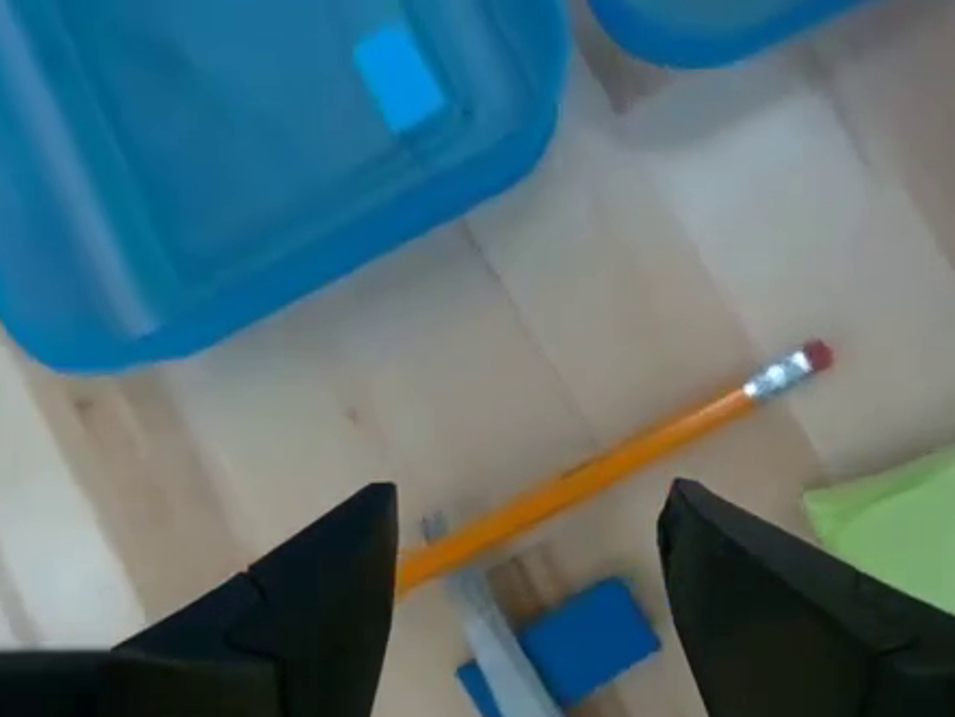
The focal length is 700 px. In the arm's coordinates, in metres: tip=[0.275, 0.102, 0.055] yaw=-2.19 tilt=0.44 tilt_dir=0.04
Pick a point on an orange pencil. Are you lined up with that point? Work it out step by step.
Orange pencil: pixel (607, 471)
Where the gripper would land: (576, 468)
Gap right in the image ≈ 0.006 m
Gap up in the image ≈ 0.000 m
Image right, in the arm's axes = (cos(yaw), sin(yaw)) = (cos(-2.19), sin(-2.19)) = (-0.580, -0.814)
Image up, in the arm's axes = (-sin(yaw), cos(yaw)) = (0.814, -0.580)
Move = gap right * image right + gap up * image up = 0.006 * (-0.580, -0.814) + 0.000 * (0.814, -0.580) = (-0.003, -0.005) m
New position = tip + move = (0.275, 0.102) + (-0.003, -0.005) = (0.272, 0.097) m
Distance to move = sqrt((-0.003)^2 + (-0.005)^2) = 0.006 m
Lined up (within 0.02 m)? 0.006 < 0.02, so yes
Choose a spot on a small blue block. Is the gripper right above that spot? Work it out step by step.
Small blue block: pixel (570, 646)
Where the gripper would land: (576, 468)
Gap right in the image ≈ -0.001 m
Gap up in the image ≈ -0.043 m
Image right, in the arm's axes = (cos(yaw), sin(yaw)) = (cos(-2.19), sin(-2.19)) = (-0.580, -0.814)
Image up, in the arm's axes = (-sin(yaw), cos(yaw)) = (0.814, -0.580)
Move = gap right * image right + gap up * image up = -0.001 * (-0.580, -0.814) + (-0.043) * (0.814, -0.580) = (-0.034, 0.026) m
New position = tip + move = (0.275, 0.102) + (-0.034, 0.026) = (0.241, 0.128) m
Distance to move = sqrt((-0.034)^2 + 0.026^2) = 0.043 m
Lined up (within 0.02 m)? 0.043 >= 0.02, so no
